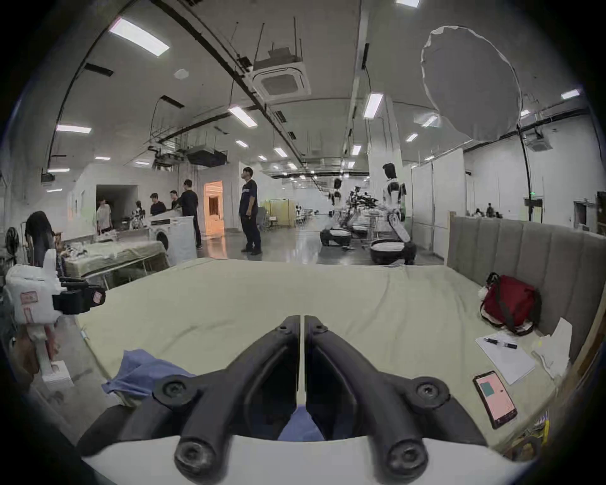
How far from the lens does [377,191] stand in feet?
18.433

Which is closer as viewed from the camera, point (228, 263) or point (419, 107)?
point (228, 263)

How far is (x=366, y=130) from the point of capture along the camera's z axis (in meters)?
5.329

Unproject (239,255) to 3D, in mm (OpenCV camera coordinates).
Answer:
(-1345, 275, 3610)

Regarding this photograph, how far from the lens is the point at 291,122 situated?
7.048 m

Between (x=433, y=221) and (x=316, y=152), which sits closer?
(x=433, y=221)

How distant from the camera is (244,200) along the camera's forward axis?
3.358 meters

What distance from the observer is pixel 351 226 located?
4995mm

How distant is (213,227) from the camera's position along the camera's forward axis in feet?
25.198

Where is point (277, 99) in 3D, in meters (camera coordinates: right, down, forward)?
(-0.950, -5.399, 5.332)

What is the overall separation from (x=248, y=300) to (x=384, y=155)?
21.027 ft

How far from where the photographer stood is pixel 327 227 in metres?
4.143

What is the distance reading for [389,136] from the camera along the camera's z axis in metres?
5.115

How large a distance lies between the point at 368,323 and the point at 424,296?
33.6cm

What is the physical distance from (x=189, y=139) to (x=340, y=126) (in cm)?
688.1

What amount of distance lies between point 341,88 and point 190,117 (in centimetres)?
576.0

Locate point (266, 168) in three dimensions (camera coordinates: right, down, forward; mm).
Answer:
(-1908, -3888, 8735)

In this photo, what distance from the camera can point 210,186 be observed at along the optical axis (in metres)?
7.439

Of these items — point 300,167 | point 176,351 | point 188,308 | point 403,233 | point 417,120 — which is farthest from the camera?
point 300,167

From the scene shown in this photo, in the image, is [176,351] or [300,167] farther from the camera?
[300,167]

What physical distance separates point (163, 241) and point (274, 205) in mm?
5932

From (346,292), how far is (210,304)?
1.950ft

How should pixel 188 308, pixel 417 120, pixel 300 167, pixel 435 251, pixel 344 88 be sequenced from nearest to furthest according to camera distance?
pixel 188 308, pixel 435 251, pixel 344 88, pixel 417 120, pixel 300 167
